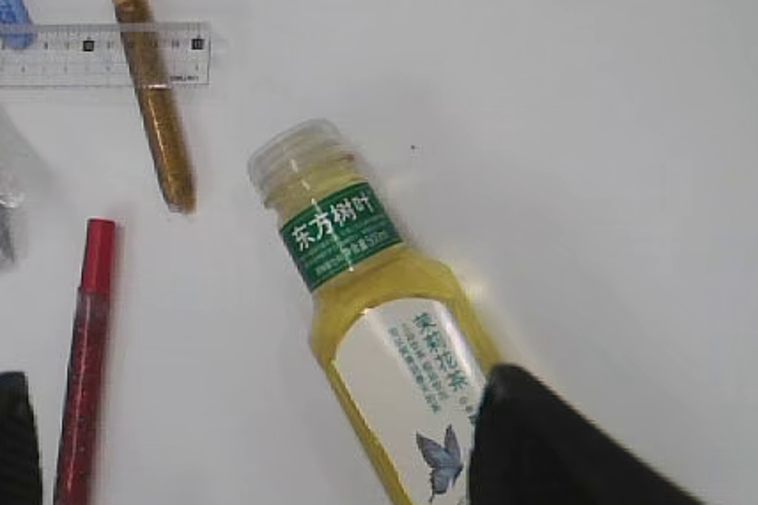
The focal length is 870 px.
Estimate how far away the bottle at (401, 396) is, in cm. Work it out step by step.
True size: about 5.6 cm
Opposite edges: (351, 423), (493, 349)
Size in pixels = sqrt((493 - 351)^2 + (423 - 349)^2) = 160 px
Depth = focal length * true size / size in pixels = 870 * 5.6 / 160 = 30.4 cm
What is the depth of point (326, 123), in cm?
33.7
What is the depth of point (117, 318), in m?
0.38
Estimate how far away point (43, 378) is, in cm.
38.6
